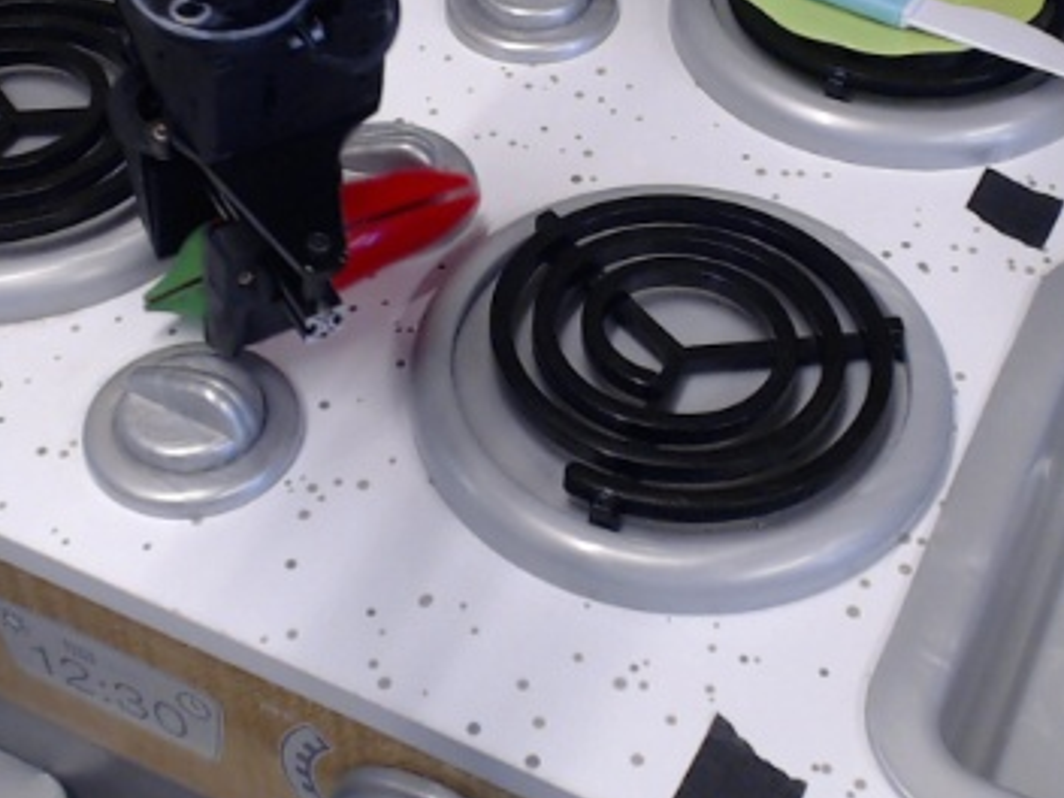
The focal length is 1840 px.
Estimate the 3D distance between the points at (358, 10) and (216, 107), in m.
0.038
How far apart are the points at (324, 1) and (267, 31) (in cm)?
1.8
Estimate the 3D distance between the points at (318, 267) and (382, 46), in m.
0.054
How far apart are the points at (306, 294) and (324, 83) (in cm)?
4.8
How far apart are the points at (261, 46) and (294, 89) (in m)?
0.019
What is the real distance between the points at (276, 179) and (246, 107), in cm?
1.9
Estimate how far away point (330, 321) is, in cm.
42.3
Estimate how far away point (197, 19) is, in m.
0.381
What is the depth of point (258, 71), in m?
0.401
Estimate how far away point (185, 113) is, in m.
0.414
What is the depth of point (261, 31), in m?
0.383
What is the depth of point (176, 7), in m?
0.383
